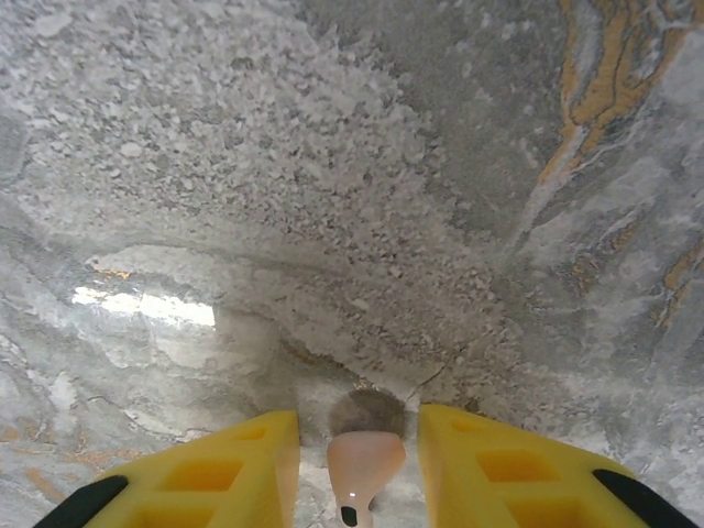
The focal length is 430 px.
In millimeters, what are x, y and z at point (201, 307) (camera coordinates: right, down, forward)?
(-30, 9, 83)

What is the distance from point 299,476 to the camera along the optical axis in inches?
3.93

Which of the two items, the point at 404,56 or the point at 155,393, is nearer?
the point at 404,56

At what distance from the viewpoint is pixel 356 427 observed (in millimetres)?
94

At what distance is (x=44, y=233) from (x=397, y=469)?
84 mm

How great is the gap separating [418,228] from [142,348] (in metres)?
0.06

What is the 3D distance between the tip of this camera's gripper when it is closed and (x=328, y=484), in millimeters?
19

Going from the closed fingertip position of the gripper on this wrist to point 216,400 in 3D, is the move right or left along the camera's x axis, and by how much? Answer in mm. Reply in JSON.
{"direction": "left", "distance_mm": 31}

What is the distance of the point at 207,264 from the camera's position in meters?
0.08

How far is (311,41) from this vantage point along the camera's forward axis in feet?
0.21

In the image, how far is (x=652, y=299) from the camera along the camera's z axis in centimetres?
8.0

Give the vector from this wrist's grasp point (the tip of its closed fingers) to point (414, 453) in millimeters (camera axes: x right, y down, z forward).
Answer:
(13, 7, 3)

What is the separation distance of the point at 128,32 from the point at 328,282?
51 millimetres

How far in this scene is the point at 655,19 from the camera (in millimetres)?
63

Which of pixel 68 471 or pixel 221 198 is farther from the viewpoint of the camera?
pixel 68 471

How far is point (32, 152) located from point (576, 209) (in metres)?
0.09

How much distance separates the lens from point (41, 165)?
73 millimetres

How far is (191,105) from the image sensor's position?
6.9 cm

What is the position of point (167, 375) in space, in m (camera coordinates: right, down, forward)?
(-0.039, 0.024, 0.090)

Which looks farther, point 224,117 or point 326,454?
point 326,454

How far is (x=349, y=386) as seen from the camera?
3.53 inches

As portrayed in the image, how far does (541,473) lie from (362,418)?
0.04 metres

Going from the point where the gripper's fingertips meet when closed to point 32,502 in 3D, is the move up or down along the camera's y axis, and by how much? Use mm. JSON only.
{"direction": "down", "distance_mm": 23}

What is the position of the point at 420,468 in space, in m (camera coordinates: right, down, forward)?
(0.015, 0.045, 0.094)
